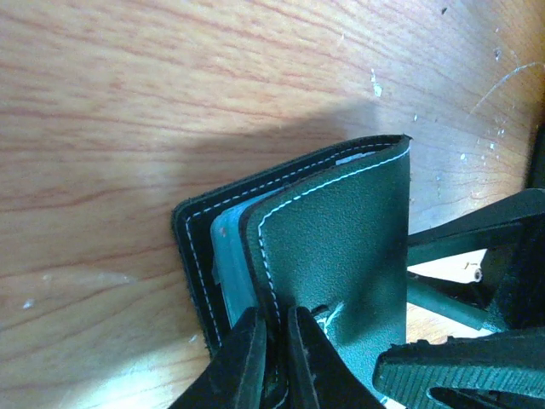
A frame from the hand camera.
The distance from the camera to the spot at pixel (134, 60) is 68 mm.
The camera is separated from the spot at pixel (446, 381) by 92 mm.
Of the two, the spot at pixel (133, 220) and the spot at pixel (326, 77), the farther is the spot at pixel (326, 77).
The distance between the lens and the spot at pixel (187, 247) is 85 mm.
